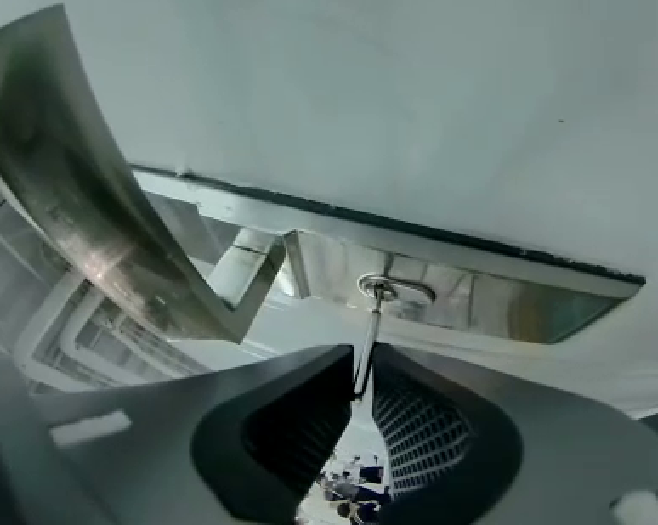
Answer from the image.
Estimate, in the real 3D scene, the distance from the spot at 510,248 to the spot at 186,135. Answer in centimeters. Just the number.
15.7
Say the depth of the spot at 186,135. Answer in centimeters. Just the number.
10.7
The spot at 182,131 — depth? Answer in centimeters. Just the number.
10.6
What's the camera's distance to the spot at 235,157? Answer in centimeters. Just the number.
10.7
